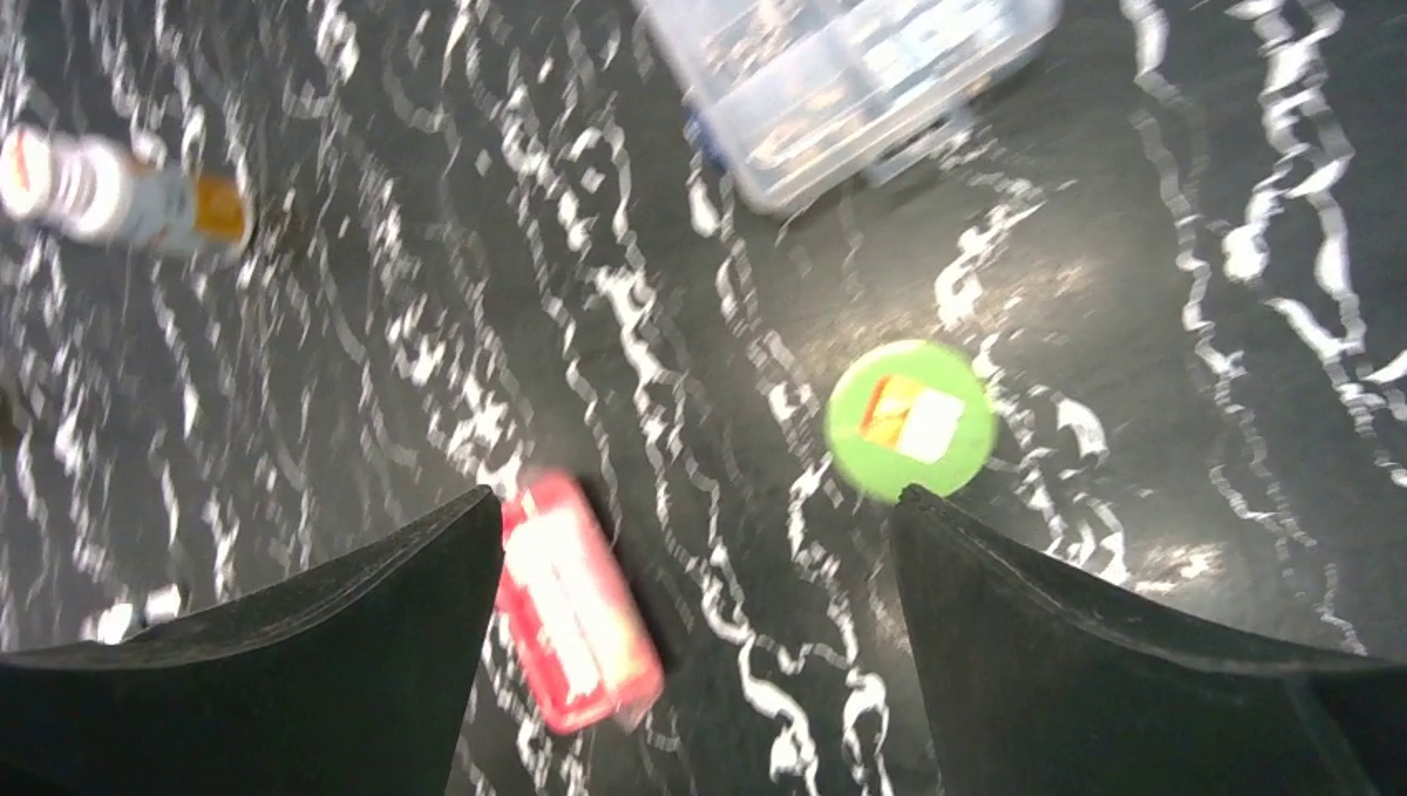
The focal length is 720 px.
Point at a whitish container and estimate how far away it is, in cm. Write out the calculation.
Pixel: (80, 186)
Endpoints: (118, 240), (132, 157)
Size in pixels = √((132 - 118)² + (240 - 157)²) = 84 px
Actual size ≈ 4.6 cm
Distance from the camera = focal length × actual size / size in pixels = 720 × 4.6 / 84 = 39.4 cm
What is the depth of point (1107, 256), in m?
0.29
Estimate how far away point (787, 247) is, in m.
0.34
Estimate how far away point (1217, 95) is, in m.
0.28
